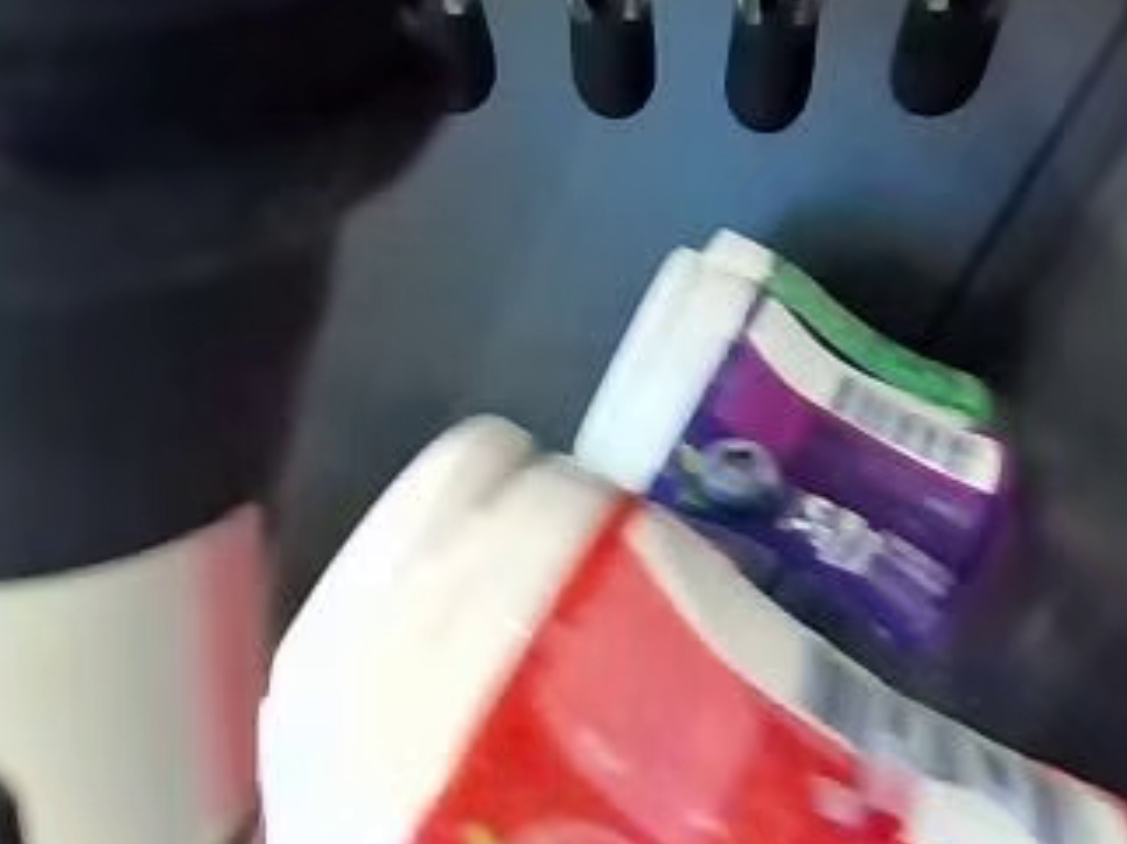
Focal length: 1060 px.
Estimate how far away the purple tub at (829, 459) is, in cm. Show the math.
True span ≈ 10.3 cm
Opposite edges: (628, 332), (992, 562)
Apparent span = √((992 − 628)² + (562 − 332)²) = 431 px
Depth = focal length × true span ÷ apparent span = 1060 × 10.3 ÷ 431 = 25.3 cm
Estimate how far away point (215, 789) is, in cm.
7.9
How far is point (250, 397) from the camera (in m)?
0.066
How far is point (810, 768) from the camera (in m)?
0.135
